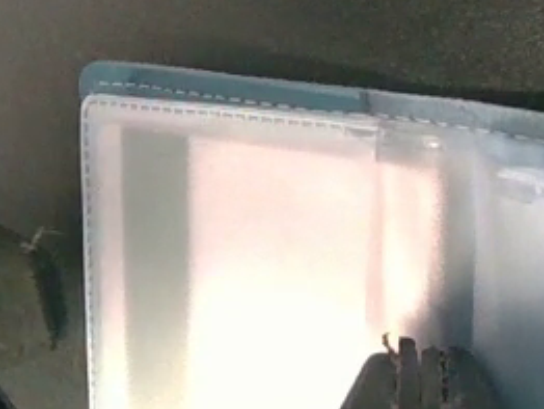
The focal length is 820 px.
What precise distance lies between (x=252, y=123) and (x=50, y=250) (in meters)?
0.08

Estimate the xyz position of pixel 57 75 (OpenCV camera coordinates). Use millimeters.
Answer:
(-42, -26, 166)

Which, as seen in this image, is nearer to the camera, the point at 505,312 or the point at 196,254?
the point at 505,312

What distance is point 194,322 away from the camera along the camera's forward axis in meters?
0.14

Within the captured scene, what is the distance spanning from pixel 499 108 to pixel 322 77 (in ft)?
0.10

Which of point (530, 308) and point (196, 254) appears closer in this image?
point (530, 308)

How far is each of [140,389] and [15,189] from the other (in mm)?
61

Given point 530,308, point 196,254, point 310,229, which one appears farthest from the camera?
point 196,254

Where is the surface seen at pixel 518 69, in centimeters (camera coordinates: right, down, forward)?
(2.7, -1.5, 8.5)

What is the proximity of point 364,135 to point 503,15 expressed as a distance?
2.3cm

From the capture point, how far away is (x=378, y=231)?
101 mm

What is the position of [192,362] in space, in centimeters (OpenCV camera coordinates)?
(-1.2, 2.5, 13.8)

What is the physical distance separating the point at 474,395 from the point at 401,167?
2.9cm

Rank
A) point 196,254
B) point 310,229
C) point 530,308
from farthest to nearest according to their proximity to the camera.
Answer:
point 196,254, point 310,229, point 530,308

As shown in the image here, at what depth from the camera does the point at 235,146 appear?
0.387 feet

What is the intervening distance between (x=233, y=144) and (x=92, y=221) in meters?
0.05

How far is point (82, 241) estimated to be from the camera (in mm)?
169

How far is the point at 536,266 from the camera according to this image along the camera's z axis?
0.09 m

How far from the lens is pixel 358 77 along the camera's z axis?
0.10 m

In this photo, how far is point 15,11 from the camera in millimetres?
176

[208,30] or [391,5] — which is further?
[208,30]

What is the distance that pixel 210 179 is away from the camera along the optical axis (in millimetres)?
124

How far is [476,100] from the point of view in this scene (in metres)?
0.09
